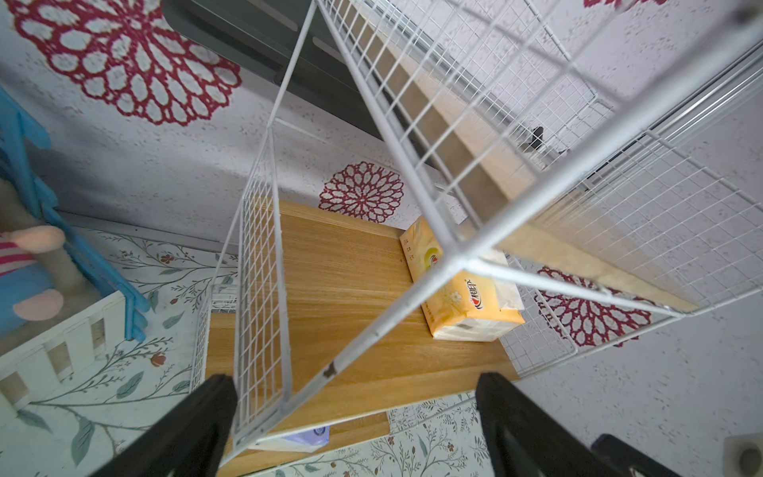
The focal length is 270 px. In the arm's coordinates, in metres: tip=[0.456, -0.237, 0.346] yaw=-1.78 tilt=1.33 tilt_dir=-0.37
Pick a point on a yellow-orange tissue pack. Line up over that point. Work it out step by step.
Yellow-orange tissue pack: pixel (473, 309)
Where the gripper would land: (271, 443)
Offset right in the picture ≈ 0.144 m
Offset up in the picture ≈ 0.099 m
Picture right, in the arm's axes = (cos(yaw), sin(yaw)) = (cos(-1.78), sin(-1.78)) = (-0.208, -0.978)
Picture up, in the arm's axes = (-sin(yaw), cos(yaw)) = (0.978, -0.208)
Move = offset right × picture right + offset up × picture up = 0.144 × (-0.208, -0.978) + 0.099 × (0.978, -0.208) = (0.067, -0.161) m
New position = tip + move = (0.456, -0.237) + (0.067, -0.161) = (0.523, -0.398) m
Distance to move = √(0.067² + (-0.161)²) = 0.174 m
Lined up before the move (within 0.02 m)? 0.174 ≥ 0.02, so no
